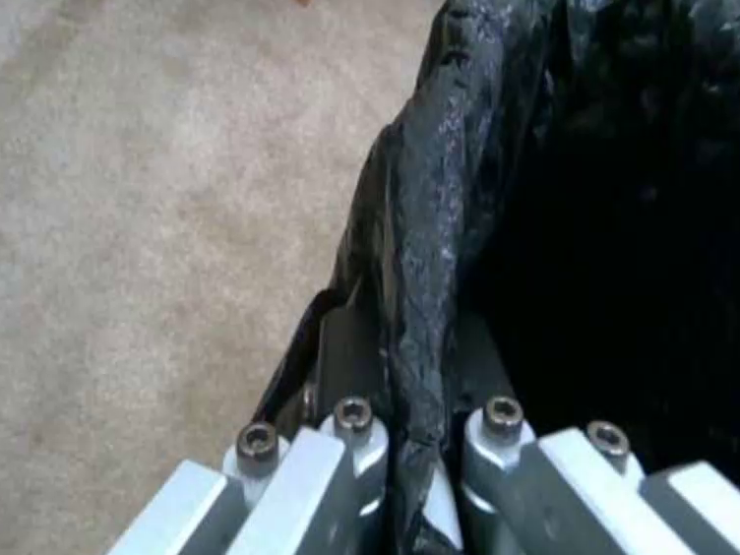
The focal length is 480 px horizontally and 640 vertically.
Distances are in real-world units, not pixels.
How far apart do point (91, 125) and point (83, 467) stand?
0.32m

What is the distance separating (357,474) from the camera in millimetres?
85

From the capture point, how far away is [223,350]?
1.442 feet

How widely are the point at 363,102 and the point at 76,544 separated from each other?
23.77 inches

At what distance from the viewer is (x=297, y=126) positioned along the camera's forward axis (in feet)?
2.21

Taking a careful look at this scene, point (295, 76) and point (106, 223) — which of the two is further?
point (295, 76)

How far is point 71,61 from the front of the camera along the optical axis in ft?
1.88

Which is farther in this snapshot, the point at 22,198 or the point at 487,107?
the point at 22,198

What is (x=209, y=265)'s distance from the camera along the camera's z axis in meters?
0.49

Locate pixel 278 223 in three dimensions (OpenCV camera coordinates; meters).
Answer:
(-0.105, -0.046, 0.557)

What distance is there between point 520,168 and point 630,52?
4.8cm

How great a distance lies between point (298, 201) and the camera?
59.0cm

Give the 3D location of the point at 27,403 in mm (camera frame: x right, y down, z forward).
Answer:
(-259, 72, 351)

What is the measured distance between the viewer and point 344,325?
114 mm

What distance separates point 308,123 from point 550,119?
0.55 meters

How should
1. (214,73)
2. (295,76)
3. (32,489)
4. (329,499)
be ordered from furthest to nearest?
(295,76)
(214,73)
(32,489)
(329,499)

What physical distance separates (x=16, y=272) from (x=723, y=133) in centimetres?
49.1

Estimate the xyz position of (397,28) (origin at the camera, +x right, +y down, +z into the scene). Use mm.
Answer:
(54, -373, 978)

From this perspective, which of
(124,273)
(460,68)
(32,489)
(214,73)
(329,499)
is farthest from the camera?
(214,73)

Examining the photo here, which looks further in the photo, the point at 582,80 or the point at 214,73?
the point at 214,73

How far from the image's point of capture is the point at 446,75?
0.398ft

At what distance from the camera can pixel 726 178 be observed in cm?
18.8

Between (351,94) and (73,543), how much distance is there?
0.61 meters
